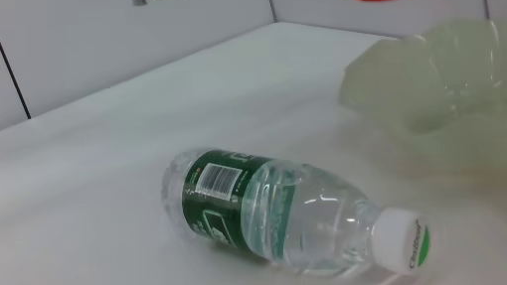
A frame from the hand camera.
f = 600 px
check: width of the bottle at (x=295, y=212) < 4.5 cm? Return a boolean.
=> False
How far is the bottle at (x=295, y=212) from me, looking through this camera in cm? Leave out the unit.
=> 34.3
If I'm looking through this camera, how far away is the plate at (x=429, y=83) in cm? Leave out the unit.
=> 51.4
